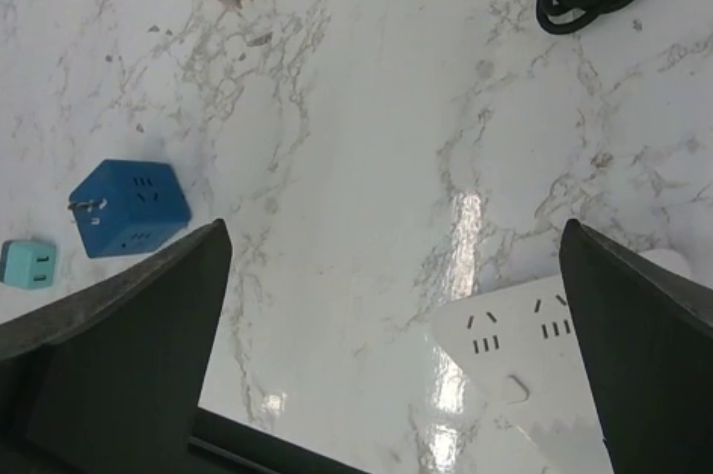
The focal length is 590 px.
**A vertical partition drawn in the image halfway between the white power strip and the blue cube socket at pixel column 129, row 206 splits the picture in two. Which part holds the blue cube socket: left or right?**
left

**Printed on a clear overhead transparency and flipped over, which side of the blue cube socket would the white power strip show up on, left or right?**
left

**If you crop this photo a little at a time from the top edge, which of the blue cube socket or the white power strip gets cut off first?**
the blue cube socket

